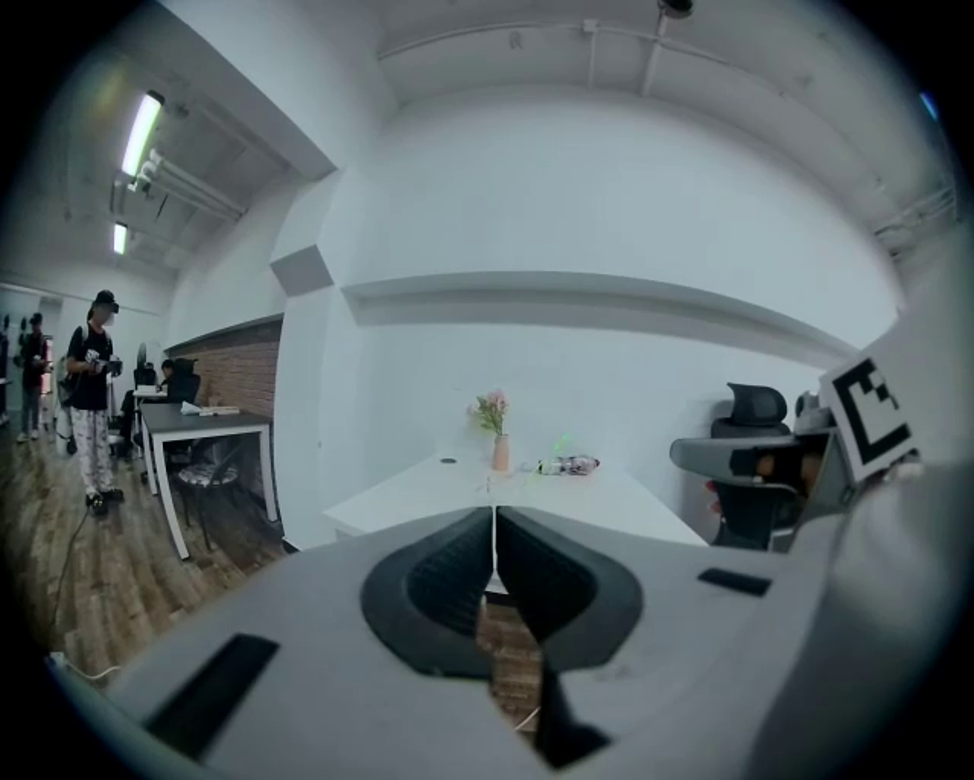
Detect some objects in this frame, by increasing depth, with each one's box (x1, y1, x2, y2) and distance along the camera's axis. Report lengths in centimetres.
1. clear plastic bottle: [536, 456, 600, 475], 78.1 cm
2. pink flower vase: [492, 434, 510, 472], 80.4 cm

